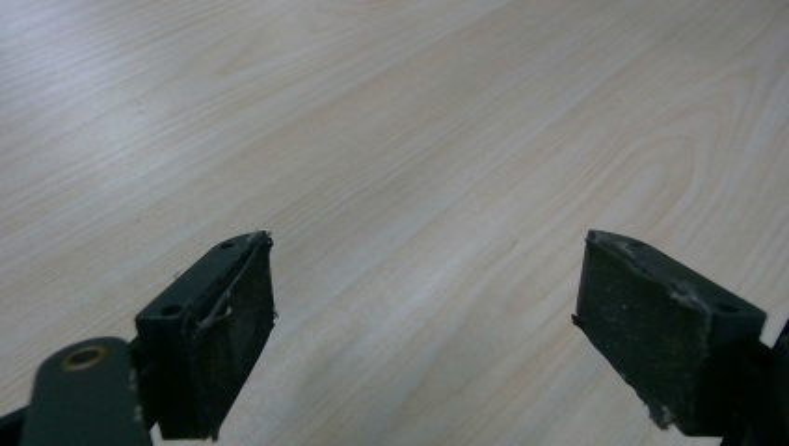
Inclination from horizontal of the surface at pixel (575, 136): 0°
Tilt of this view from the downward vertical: 34°
